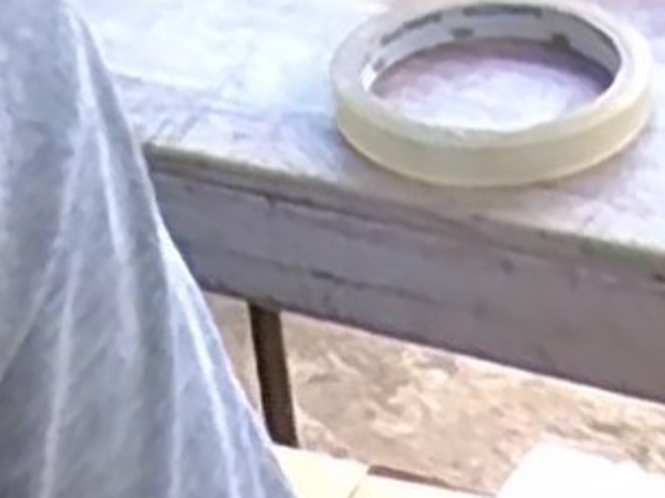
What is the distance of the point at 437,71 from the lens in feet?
1.55

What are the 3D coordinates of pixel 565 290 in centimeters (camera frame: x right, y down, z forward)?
(6.0, 1.1, 40.8)

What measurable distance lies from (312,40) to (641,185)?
12.3 centimetres

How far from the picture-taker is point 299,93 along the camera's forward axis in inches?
18.39

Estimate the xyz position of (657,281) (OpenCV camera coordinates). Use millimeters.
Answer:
(82, 8, 399)

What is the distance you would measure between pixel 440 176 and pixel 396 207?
0.01 meters

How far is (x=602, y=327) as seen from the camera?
0.41 metres

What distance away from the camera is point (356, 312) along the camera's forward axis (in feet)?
1.45

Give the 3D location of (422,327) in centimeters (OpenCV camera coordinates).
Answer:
(2.5, 2.2, 43.6)

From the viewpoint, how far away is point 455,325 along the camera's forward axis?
43.0 centimetres

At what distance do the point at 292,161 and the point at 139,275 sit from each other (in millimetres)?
180

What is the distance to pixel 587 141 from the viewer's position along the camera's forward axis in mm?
424

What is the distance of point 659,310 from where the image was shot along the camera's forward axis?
15.79 inches

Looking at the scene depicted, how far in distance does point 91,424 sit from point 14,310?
0.110ft

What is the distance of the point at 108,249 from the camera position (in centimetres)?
25.9

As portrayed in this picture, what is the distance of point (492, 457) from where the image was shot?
142.5cm
